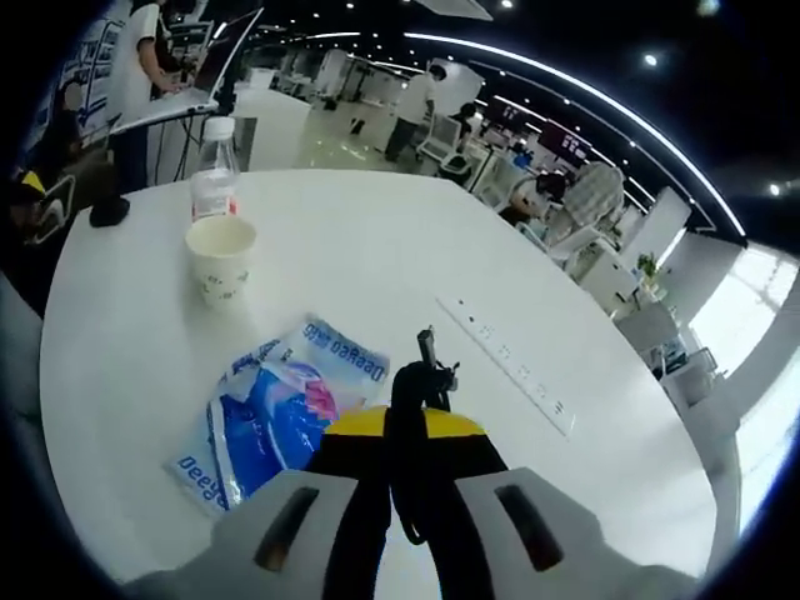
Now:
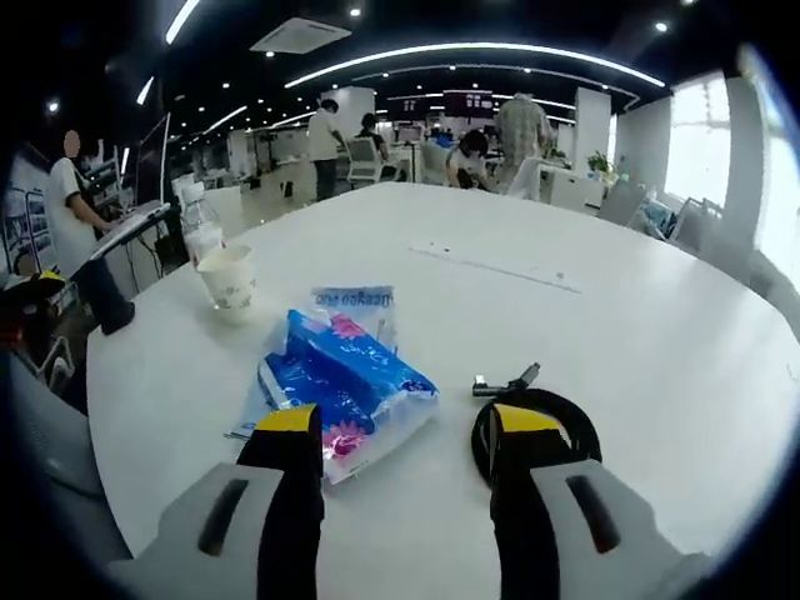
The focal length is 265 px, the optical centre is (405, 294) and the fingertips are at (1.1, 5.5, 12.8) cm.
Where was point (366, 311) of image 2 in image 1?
[352, 375]
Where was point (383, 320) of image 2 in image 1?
[363, 399]
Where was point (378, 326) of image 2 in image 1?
[355, 407]
